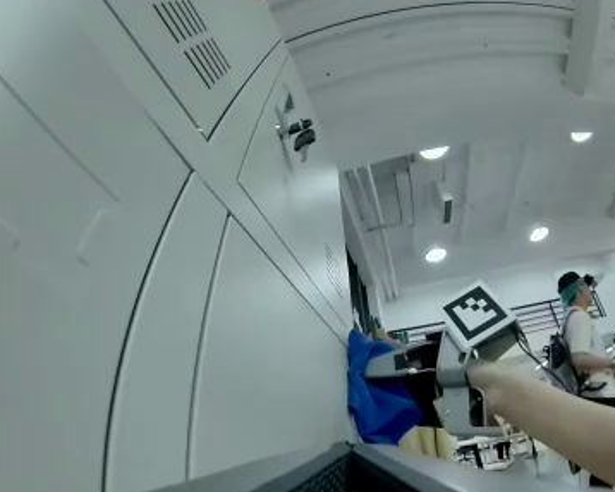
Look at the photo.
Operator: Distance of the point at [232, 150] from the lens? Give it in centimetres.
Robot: 17.7 cm
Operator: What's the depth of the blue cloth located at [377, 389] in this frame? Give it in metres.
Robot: 0.270 m
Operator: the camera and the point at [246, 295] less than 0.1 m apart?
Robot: no
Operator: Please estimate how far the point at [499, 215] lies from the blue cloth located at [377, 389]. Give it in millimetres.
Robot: 6107 mm
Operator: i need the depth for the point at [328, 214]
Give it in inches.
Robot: 17.0 in
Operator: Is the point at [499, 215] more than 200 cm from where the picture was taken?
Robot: yes
